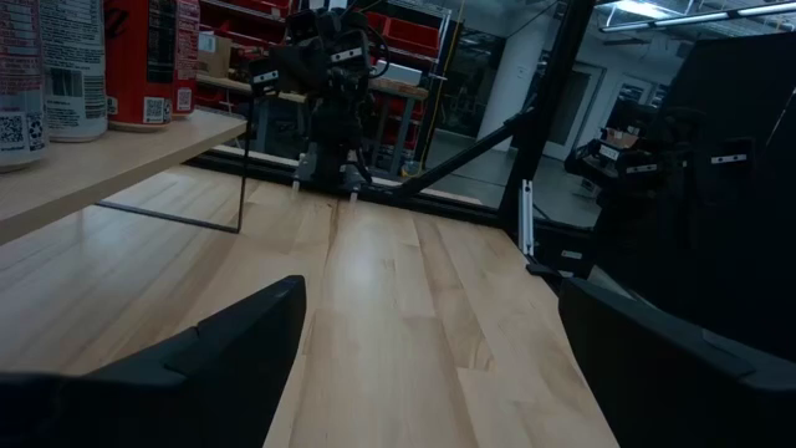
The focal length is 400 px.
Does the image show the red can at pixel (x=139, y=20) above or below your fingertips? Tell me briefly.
The red can at pixel (x=139, y=20) appears above the fingertips in the image.
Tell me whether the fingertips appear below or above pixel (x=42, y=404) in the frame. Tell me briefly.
In the frame, the fingertips are above pixel (x=42, y=404).
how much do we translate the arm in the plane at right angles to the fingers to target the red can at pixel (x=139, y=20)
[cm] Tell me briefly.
Adjust 20.1 cm left and 9.8 cm up.
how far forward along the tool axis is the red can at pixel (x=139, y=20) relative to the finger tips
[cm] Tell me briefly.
22.6 cm or so.
